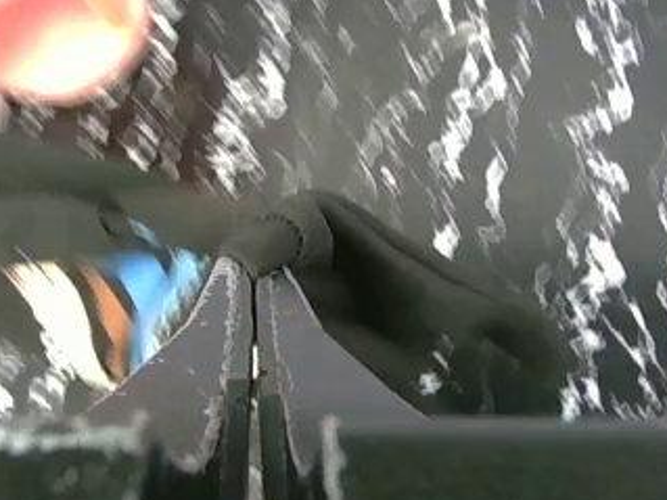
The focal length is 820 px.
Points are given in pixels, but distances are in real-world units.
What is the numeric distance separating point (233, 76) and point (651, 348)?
0.465 metres

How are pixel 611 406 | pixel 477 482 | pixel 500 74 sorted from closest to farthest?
pixel 477 482
pixel 611 406
pixel 500 74

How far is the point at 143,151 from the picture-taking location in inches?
32.56

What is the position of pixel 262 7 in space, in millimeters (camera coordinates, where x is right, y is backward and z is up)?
(-77, -857, 261)

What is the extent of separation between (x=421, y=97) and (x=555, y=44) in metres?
0.129

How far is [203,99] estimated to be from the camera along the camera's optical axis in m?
0.831

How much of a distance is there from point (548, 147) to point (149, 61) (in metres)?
0.432

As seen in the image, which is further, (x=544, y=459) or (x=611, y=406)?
(x=611, y=406)

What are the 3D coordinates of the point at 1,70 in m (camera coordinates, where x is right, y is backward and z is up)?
(-0.373, -0.875, 0.201)

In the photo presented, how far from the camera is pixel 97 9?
817 mm

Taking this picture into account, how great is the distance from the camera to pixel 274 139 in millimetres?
790

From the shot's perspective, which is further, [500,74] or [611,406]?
[500,74]

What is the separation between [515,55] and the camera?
2.479ft

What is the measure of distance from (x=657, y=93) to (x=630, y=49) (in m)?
0.051

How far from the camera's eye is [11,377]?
76.7 centimetres

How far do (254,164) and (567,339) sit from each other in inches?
12.78

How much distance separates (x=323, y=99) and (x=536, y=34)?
0.680ft

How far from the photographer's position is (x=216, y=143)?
0.806 metres

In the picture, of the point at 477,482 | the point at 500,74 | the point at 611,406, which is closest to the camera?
the point at 477,482

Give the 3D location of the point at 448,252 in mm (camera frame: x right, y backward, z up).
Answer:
(95, -703, 0)

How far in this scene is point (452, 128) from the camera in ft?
2.442

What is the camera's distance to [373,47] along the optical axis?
80.1 cm
